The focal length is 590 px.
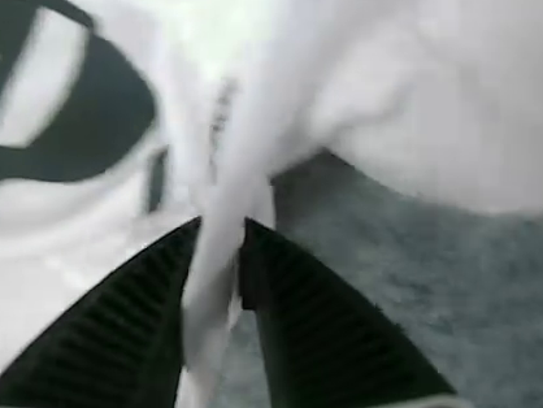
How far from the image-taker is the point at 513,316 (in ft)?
0.594

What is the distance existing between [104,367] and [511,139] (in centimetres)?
10.6

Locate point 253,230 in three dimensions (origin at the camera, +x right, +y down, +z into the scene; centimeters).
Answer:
(-0.4, 0.6, 13.1)

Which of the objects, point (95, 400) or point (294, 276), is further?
point (294, 276)

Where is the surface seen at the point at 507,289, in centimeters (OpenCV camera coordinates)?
(6.8, 2.4, 17.5)

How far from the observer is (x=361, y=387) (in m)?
0.088

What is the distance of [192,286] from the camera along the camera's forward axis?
116mm

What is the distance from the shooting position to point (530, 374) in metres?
0.196

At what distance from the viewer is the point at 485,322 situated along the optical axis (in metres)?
0.183

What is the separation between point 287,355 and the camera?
0.095 metres

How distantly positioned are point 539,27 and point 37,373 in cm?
11.8

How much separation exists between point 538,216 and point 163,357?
0.110m

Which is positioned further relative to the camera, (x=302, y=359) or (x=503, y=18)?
(x=503, y=18)

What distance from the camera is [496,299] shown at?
0.177 meters

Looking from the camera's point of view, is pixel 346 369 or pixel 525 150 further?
pixel 525 150

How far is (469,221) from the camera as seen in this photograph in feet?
0.527
